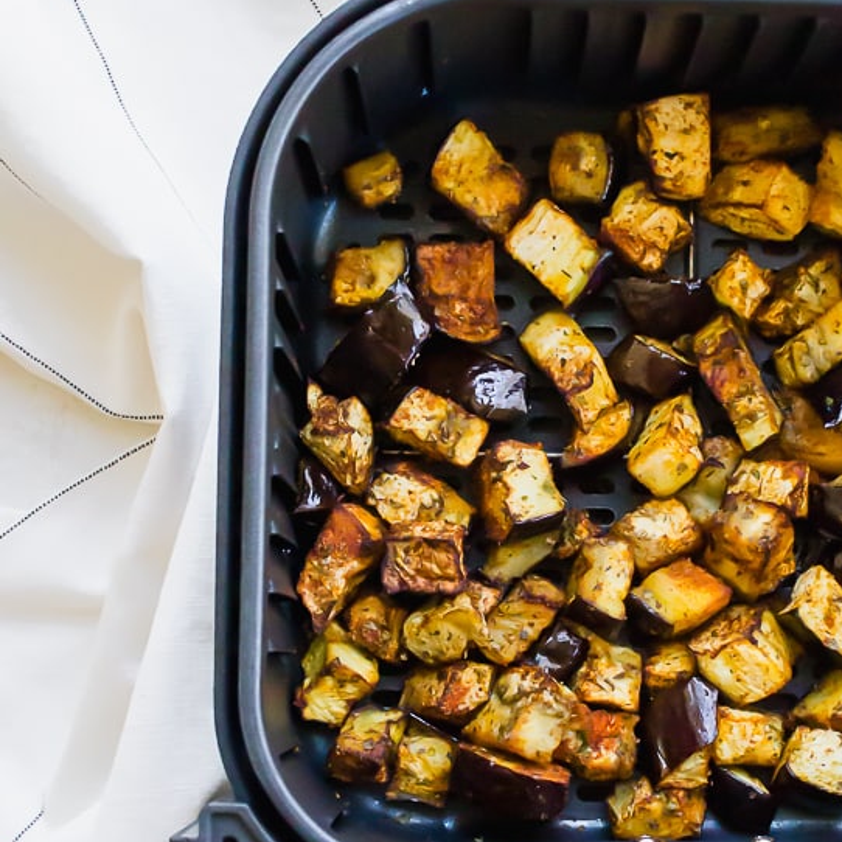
> What's the distance between the charred eggplant piece @ <378, 348> and the spot at pixel <549, 177>?
(A) 12.6 cm (B) 4.0 cm (C) 2.2 cm (D) 7.1 cm
(D)
> i need the depth for the charred eggplant piece @ <378, 348>
(A) 53.8 cm (B) 11.9 cm (C) 25.3 cm
(A)
> Depth of the spot at pixel <702, 589> from the viewer?
(A) 54.3 cm (B) 80.4 cm
(A)
